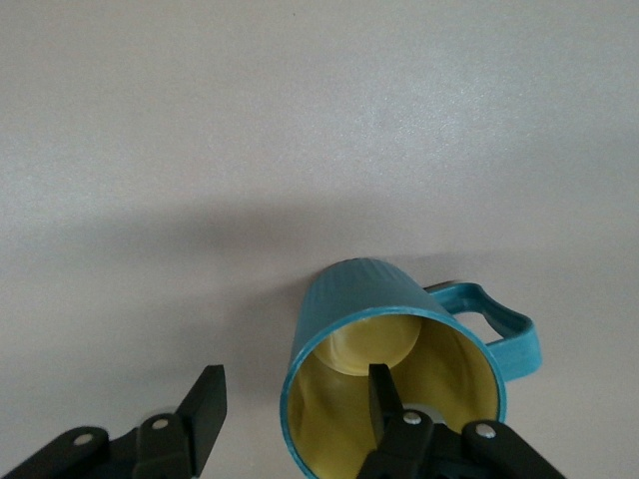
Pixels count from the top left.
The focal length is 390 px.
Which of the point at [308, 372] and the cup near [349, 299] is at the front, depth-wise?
The cup near [349, 299] is the nearer one.

